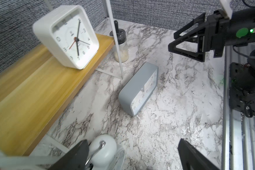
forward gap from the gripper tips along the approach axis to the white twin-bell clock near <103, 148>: 4 cm.
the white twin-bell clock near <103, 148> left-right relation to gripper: Left.
